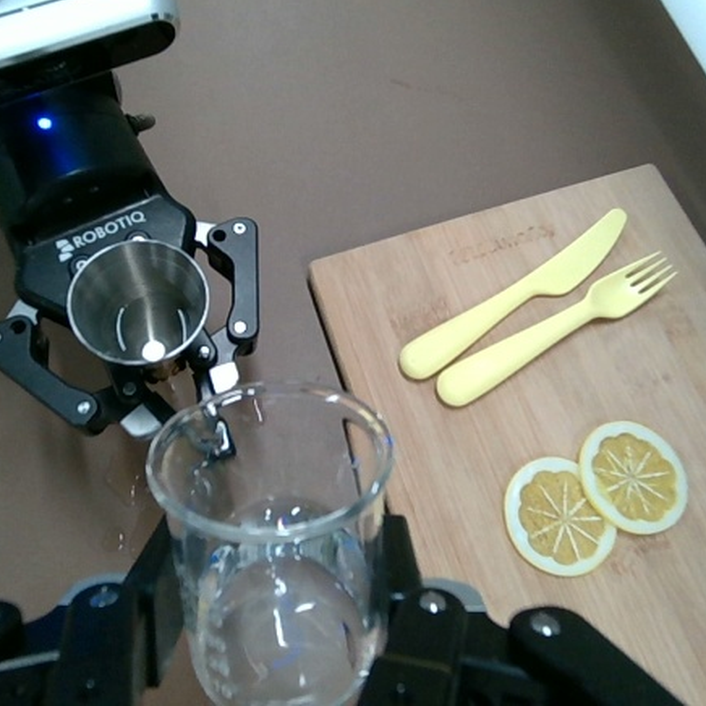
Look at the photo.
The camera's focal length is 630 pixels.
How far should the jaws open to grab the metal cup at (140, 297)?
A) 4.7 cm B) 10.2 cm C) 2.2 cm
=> A)
